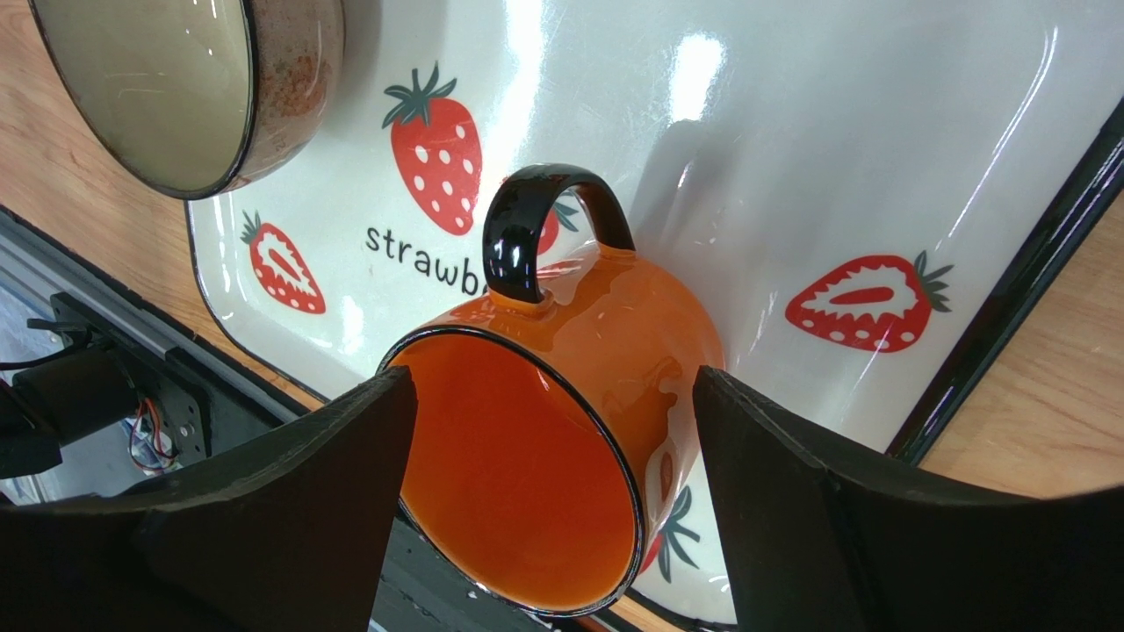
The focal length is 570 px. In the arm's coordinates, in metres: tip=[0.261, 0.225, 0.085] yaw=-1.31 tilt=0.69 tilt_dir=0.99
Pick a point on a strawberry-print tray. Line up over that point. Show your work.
Strawberry-print tray: pixel (837, 146)
Spot straight below the gripper: (645, 299)
Offset right in the picture ≈ 0.055 m
Offset up in the picture ≈ 0.056 m
Picture right, in the arm's axes = (cos(yaw), sin(yaw)) = (cos(-1.31), sin(-1.31)) = (0.258, -0.966)
Picture up, in the arm's axes = (-sin(yaw), cos(yaw)) = (0.966, 0.258)
Move = offset right × picture right + offset up × picture up = 0.055 × (0.258, -0.966) + 0.056 × (0.966, 0.258) = (0.068, -0.039) m
Target = tip + move = (0.261, 0.225) + (0.068, -0.039) = (0.329, 0.186) m
Distance to move = √(0.068² + (-0.039)²) = 0.078 m
Already lined up (within 0.02 m)? 0.078 ≥ 0.02, so no
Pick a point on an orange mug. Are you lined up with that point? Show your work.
Orange mug: pixel (556, 365)
Spot straight below the gripper: (645, 299)
Offset right in the picture ≈ 0.011 m, after correcting for the viewing angle (in raw pixels, the point is left of the landing spot)
Offset up in the picture ≈ 0.014 m, after correcting for the viewing angle (in raw pixels, the point is below the landing spot)
Picture right, in the arm's axes = (cos(yaw), sin(yaw)) = (cos(-1.31), sin(-1.31)) = (0.258, -0.966)
Picture up, in the arm's axes = (-sin(yaw), cos(yaw)) = (0.966, 0.258)
Move = offset right × picture right + offset up × picture up = 0.011 × (0.258, -0.966) + 0.014 × (0.966, 0.258) = (0.016, -0.007) m
Target = tip + move = (0.261, 0.225) + (0.016, -0.007) = (0.277, 0.218) m
Distance to move = √(0.016² + (-0.007)²) = 0.017 m
Lined up (within 0.02 m)? 0.017 < 0.02, so yes
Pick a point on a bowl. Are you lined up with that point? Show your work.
Bowl: pixel (200, 77)
Spot straight below the gripper: (645, 299)
Offset right in the picture ≈ -0.197 m
Offset up in the picture ≈ 0.077 m
Picture right, in the arm's axes = (cos(yaw), sin(yaw)) = (cos(-1.31), sin(-1.31)) = (0.258, -0.966)
Picture up, in the arm's axes = (-sin(yaw), cos(yaw)) = (0.966, 0.258)
Move = offset right × picture right + offset up × picture up = -0.197 × (0.258, -0.966) + 0.077 × (0.966, 0.258) = (0.024, 0.210) m
Target = tip + move = (0.261, 0.225) + (0.024, 0.210) = (0.285, 0.435) m
Distance to move = √(0.024² + 0.210²) = 0.211 m
Lined up (within 0.02 m)? 0.211 ≥ 0.02, so no
